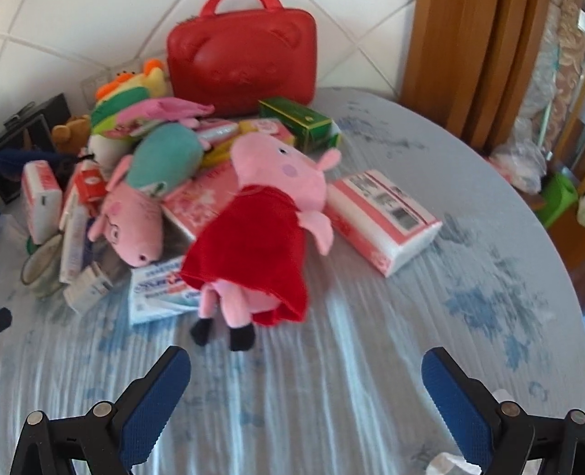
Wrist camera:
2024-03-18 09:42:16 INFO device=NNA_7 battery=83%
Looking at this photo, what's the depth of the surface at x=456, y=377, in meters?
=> 0.074 metres.
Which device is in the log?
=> The device in the log is NNA_7.
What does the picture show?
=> Stuffed toys, boxes and a red case sit on a worn blue-grey surface, with dark gripper fingers at the bottom edge.
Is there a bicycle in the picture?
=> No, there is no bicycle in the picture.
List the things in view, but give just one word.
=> Toys
